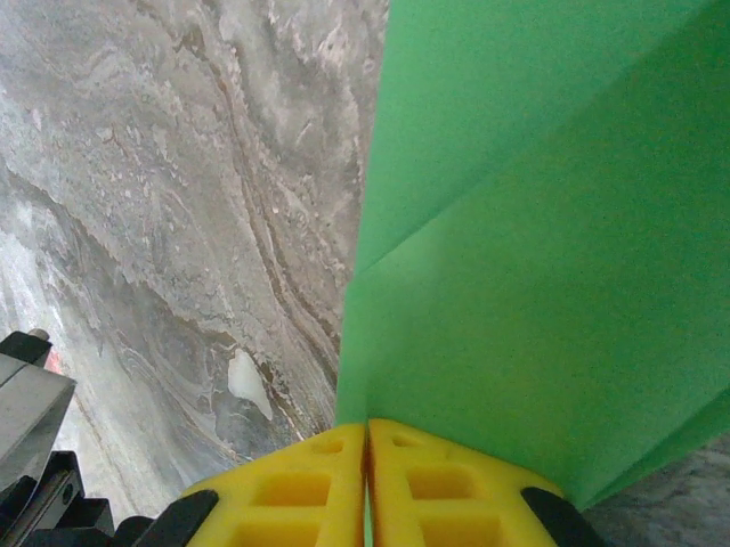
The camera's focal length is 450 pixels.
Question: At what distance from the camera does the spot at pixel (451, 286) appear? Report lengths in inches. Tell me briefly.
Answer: Approximately 3.0 inches.

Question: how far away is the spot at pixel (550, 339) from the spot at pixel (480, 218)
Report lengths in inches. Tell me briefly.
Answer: Close to 0.8 inches.

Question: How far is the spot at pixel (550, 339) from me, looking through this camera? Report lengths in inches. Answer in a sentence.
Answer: That's 2.7 inches.

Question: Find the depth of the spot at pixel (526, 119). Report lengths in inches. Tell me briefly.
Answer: About 2.5 inches from the camera.

